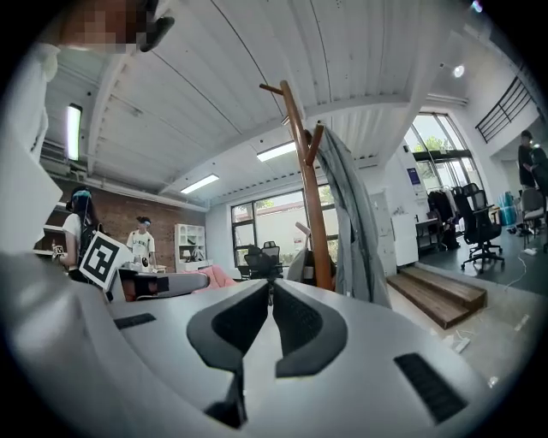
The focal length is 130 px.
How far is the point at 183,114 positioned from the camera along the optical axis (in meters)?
1.280

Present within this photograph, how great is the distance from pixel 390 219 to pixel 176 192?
18.577 feet

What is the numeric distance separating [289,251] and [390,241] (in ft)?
8.249

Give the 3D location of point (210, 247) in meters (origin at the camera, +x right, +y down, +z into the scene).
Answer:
(-2.286, 1.099, 4.235)

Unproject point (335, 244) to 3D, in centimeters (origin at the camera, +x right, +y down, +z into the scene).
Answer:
(160.7, 73.0, 319.6)

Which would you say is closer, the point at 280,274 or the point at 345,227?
the point at 345,227

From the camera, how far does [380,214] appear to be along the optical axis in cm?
225.7

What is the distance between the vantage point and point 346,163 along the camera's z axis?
0.298 m

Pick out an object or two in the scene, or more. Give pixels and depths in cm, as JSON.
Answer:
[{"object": "pole", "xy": [313, 197], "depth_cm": 27.6}]

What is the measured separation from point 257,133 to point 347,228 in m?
2.046

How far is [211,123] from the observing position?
1577 millimetres

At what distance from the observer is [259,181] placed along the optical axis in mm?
3733

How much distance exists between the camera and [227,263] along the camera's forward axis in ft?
12.915

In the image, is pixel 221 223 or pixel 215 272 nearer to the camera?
pixel 215 272

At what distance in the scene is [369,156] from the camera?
8.980ft

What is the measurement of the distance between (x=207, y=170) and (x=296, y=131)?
120.27 inches

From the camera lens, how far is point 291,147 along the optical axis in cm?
186.8

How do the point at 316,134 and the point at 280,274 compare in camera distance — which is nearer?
the point at 316,134
